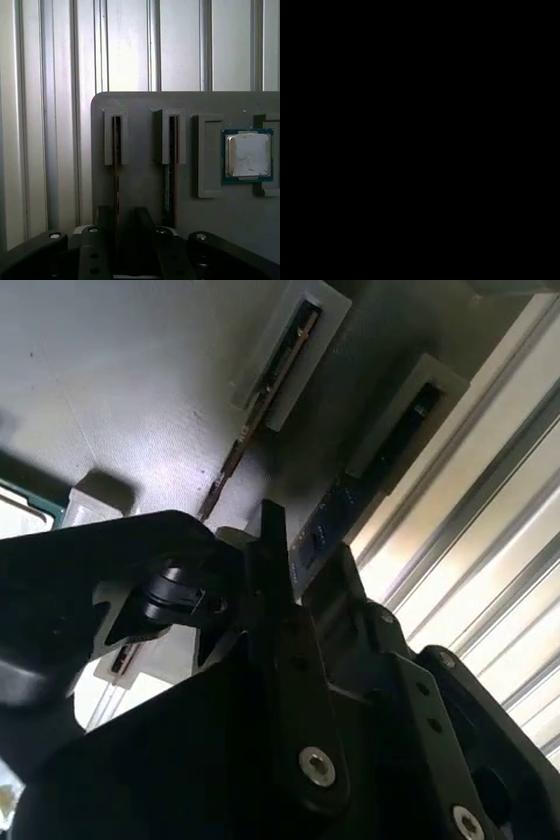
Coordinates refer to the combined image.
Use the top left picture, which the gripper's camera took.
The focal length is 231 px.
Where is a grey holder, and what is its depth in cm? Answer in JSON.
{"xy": [140, 105], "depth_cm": 16.3}
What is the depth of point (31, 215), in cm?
17.2
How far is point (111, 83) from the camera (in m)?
0.17
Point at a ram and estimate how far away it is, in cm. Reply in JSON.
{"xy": [116, 152], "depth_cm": 14.4}
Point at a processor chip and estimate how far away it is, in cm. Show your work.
Pixel: (248, 154)
Opposite edges: (247, 130), (247, 182)
Apparent size = 182 - 130 = 52 px
Physical size ≈ 3.6 cm
Distance from the camera = focal length · physical size / apparent size = 231 · 3.6 / 52 = 16.0 cm
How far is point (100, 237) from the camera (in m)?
0.11
